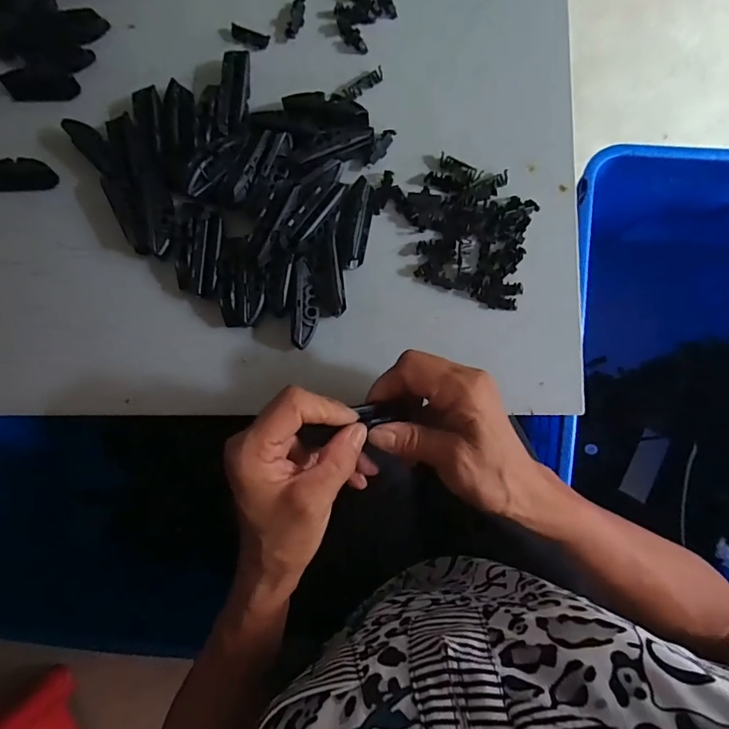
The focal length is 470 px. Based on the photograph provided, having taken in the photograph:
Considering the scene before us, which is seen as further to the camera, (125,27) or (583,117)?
(583,117)

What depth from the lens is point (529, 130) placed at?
370 mm

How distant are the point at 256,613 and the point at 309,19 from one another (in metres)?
0.455

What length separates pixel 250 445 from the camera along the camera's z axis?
0.821ft

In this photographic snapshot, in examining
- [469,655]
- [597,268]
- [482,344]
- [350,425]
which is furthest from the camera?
[597,268]

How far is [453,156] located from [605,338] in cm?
64.3

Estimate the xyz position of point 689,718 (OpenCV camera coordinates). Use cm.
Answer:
(13.4, 14.6, 19.2)

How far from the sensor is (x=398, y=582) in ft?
1.510

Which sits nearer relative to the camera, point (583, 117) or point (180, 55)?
point (180, 55)

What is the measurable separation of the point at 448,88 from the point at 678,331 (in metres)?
0.713

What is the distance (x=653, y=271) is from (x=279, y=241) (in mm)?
769

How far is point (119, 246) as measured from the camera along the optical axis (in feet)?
1.326

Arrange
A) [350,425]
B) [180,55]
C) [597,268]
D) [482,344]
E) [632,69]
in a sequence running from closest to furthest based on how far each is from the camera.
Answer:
[350,425] → [482,344] → [180,55] → [597,268] → [632,69]

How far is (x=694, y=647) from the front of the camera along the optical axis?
29.3cm

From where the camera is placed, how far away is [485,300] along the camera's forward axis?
0.365 meters

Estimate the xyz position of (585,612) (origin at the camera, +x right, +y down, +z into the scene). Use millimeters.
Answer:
(117, 131, 247)

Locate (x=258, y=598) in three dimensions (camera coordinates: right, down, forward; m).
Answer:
(-0.061, 0.135, 0.270)

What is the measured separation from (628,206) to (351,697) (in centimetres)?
87.7

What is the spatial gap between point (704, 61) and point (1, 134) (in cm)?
118.9

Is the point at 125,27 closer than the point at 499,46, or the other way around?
the point at 499,46

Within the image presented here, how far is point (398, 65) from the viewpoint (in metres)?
0.385

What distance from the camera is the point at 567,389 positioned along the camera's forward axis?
13.93 inches

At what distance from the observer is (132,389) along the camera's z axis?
0.396m
